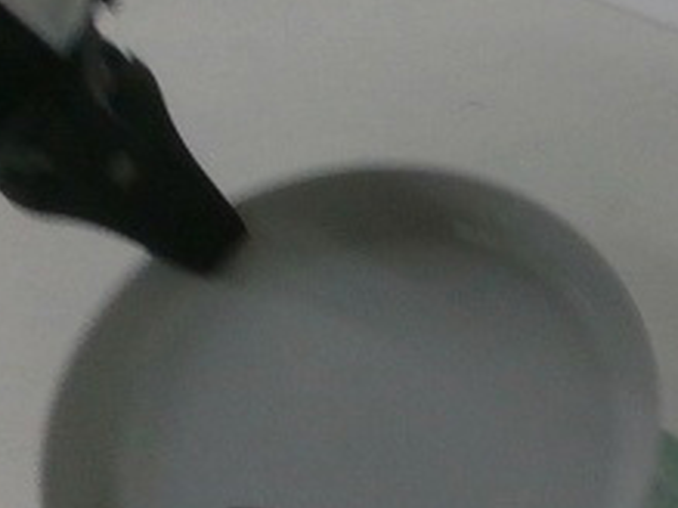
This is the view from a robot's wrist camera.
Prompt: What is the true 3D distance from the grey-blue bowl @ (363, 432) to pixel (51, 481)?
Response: 94 millimeters

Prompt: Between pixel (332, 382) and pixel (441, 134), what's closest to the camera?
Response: pixel (332, 382)

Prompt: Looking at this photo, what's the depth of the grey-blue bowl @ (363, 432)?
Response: 447 millimeters

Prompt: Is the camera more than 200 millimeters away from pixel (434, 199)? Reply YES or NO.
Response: YES

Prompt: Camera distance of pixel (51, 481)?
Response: 440 millimeters

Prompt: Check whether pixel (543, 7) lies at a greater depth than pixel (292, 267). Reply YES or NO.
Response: YES

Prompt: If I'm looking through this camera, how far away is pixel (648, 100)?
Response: 712 millimeters

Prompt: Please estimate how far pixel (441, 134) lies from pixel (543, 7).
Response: 119 millimeters

